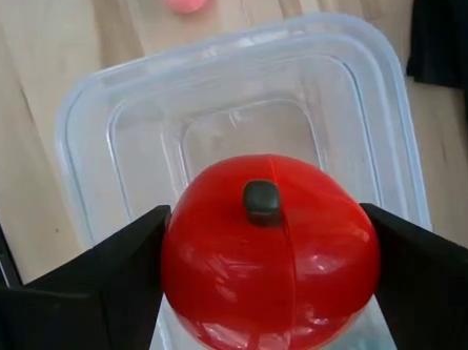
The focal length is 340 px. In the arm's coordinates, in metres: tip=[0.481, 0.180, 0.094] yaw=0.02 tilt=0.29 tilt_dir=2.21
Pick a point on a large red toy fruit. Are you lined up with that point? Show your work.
Large red toy fruit: pixel (272, 250)
Where the gripper would land: (268, 220)
Error right in the image ≈ 0.003 m
Error up in the image ≈ 0.004 m
Image right, in the arm's axes = (cos(yaw), sin(yaw)) = (cos(0.02), sin(0.02)) = (1.000, 0.020)
Image up, in the arm's axes = (-sin(yaw), cos(yaw)) = (-0.020, 1.000)
Move = error right × image right + error up × image up = 0.003 × (1.000, 0.020) + 0.004 × (-0.020, 1.000) = (0.003, 0.004) m
Target = tip + move = (0.481, 0.180) + (0.003, 0.004) = (0.484, 0.184) m
Length of the move = √(0.003² + 0.004²) = 0.005 m
Lined up (within 0.02 m)? 0.005 < 0.02, so yes
